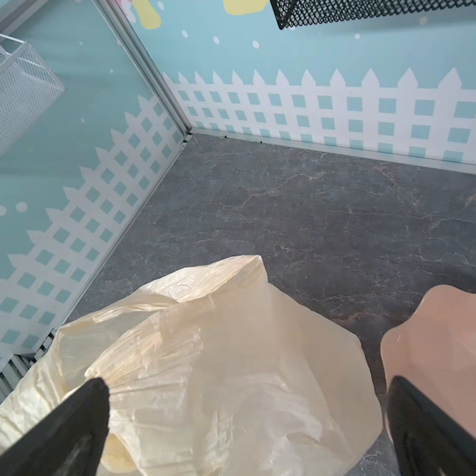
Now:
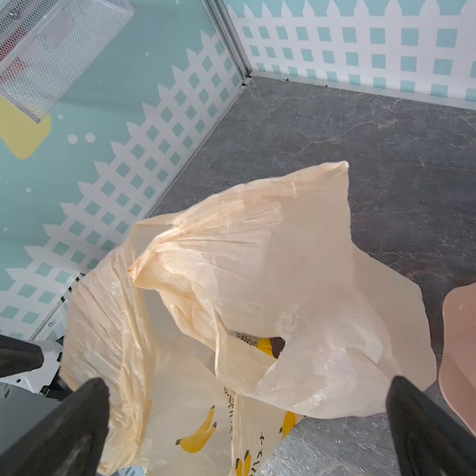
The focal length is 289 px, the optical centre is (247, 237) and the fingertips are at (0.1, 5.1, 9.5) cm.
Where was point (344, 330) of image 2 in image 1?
[283, 417]
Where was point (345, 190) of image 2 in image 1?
[262, 281]
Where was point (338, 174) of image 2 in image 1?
[252, 269]
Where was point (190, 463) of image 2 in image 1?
out of view
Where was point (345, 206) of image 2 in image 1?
[265, 297]
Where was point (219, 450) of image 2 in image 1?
out of view
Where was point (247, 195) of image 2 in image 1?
[164, 324]
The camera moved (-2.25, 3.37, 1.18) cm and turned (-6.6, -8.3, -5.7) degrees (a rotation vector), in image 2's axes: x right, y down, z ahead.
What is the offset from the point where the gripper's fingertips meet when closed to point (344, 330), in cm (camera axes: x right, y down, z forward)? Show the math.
Match in image 1: (283, 417)
Lens distortion: small, but non-square pixels can throw off triangulation
Depth: about 18.0 cm
Right of the camera: about 6.1 cm
Down from the camera: about 5.4 cm
Offset = (right, down, depth) - fingertips = (6.1, 5.4, 18.0) - (0.1, 5.1, 9.5) = (6.0, 0.3, 8.5) cm
If I closed now, would that point be between the fingertips? no
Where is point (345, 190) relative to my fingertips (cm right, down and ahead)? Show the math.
Match in image 1: (262, 281)
Lens distortion: small, but non-square pixels can throw off triangulation
Depth: about 17.8 cm
Right of the camera: about 6.0 cm
Down from the camera: about -2.7 cm
Offset = (right, down, depth) - fingertips = (6.0, -2.7, 17.8) - (0.1, 5.1, 9.5) = (5.9, -7.8, 8.3) cm
If I closed now, would that point be between the fingertips? no
